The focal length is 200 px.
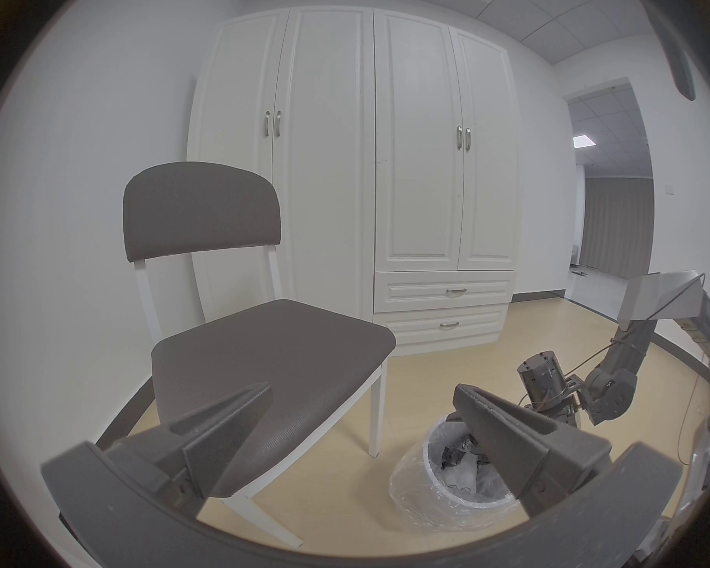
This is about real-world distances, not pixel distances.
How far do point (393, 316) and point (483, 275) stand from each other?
49.6 cm

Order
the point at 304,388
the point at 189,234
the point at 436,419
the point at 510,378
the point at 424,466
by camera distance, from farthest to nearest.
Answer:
the point at 510,378
the point at 436,419
the point at 189,234
the point at 424,466
the point at 304,388

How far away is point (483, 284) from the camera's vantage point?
35.41 inches

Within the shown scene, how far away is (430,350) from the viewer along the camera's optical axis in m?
0.997

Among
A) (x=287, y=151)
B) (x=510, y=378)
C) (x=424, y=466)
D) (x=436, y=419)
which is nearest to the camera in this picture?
(x=424, y=466)

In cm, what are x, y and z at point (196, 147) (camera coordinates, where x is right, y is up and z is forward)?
(-66.0, 56.7, 60.3)

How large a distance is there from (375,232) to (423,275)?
0.282 m

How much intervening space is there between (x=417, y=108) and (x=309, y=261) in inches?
31.07

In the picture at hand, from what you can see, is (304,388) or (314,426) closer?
(314,426)

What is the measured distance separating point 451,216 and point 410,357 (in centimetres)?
70.8

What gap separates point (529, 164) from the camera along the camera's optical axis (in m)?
1.255

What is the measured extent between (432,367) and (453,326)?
0.238 m

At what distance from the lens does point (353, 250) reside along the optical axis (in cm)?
80.3

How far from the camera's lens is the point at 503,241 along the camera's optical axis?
0.857 m

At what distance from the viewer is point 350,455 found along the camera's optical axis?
0.485 metres

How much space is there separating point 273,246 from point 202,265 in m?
0.457

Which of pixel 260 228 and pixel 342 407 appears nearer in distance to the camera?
pixel 342 407

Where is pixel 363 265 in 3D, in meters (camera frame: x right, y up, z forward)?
(0.036, 0.077, 0.824)

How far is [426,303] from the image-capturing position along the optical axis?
893mm

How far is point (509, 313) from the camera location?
55.84 inches

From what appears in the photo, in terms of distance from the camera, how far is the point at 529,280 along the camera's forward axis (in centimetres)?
159.3

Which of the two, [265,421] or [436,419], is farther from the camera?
[436,419]

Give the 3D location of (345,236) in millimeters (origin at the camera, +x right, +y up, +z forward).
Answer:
(-39, 187, 784)
